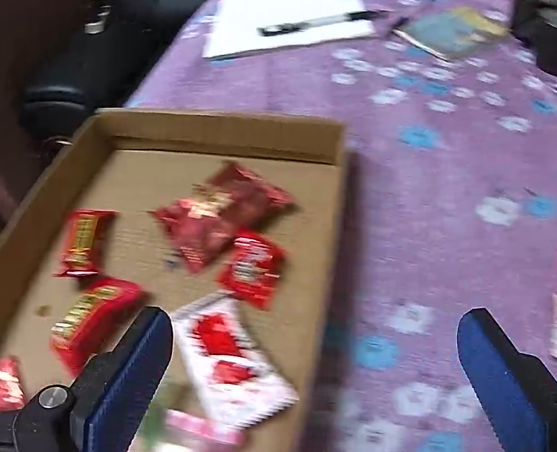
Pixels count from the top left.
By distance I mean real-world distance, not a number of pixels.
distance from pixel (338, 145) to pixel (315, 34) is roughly twenty-two centimetres
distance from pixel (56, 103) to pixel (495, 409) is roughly one hundred twenty-seven centimetres
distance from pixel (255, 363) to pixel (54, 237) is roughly eighteen centimetres
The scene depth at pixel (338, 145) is twenty-seven centimetres.
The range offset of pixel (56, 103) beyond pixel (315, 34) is sixty-three centimetres.
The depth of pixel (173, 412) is eighteen centimetres.
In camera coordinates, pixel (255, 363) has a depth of nineteen centimetres.
